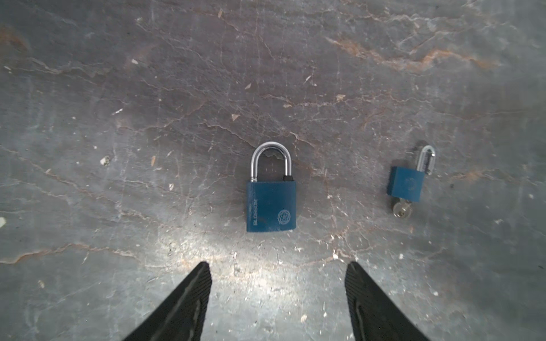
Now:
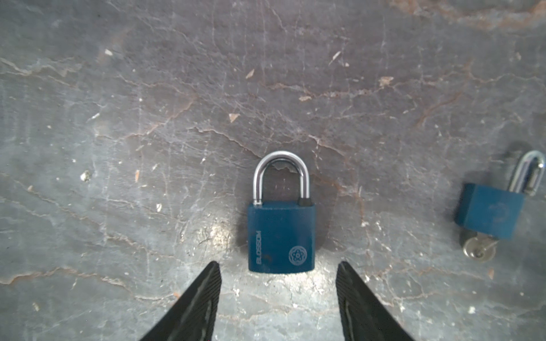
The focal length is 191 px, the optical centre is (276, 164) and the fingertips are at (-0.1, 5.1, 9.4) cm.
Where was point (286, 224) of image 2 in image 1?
[276, 193]
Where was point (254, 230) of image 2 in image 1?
[252, 199]
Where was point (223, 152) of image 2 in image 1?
[226, 143]
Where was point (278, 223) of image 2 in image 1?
[270, 193]
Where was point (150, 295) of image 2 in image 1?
[158, 263]
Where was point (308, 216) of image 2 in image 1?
[291, 187]
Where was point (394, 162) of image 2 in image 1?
[347, 152]
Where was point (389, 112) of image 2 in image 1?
[343, 118]
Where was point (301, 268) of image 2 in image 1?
[286, 227]
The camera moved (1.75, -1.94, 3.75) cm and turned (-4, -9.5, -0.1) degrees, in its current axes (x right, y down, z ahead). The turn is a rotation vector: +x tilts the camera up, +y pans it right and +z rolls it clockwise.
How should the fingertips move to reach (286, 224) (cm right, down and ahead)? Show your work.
Same point in image 1: (276, 193)
Lens distortion: small
Without the rotation = (276, 193) rotated by (4, 9.5, 0.1) degrees = (308, 180)
Disparity in y = 180 - 224 = -44 px
Pixels from centre = 180 - 164 = 16 px
Depth = (focal length * move down - pixels from centre * move ahead) / disparity = (191 * (-1.94) - 16 * 3.75) / (-44) = (-370.54 - 60) / (-44) = -430.54 / (-44) = 9.8 cm
Right of the camera ~ 0.5 cm
Down from the camera ~ 2.9 cm
From the fingertips = (right, down, depth) - fingertips = (0.5, 2.9, 9.8) - (-0.1, 5.1, 9.4) = (0.6, -2.2, 0.4) cm
Between the fingers? no
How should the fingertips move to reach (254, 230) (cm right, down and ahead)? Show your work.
Same point in image 1: (252, 199)
Lens distortion: small
Without the rotation = (252, 199) rotated by (4, 9.5, 0.1) degrees = (284, 185)
Disparity in y = 185 - 230 = -45 px
Pixels from centre = 185 - 164 = 21 px
Depth = (focal length * move down - pixels from centre * move ahead) / disparity = (191 * (-1.94) - 21 * 3.75) / (-45) = (-370.54 - 78.75) / (-45) = -449.29 / (-45) = 10.0 cm
Right of the camera ~ -1.2 cm
Down from the camera ~ 3.2 cm
From the fingertips = (right, down, depth) - fingertips = (-1.2, 3.2, 10.0) - (-0.1, 5.1, 9.4) = (-1.1, -1.9, 0.6) cm
Between the fingers? maybe
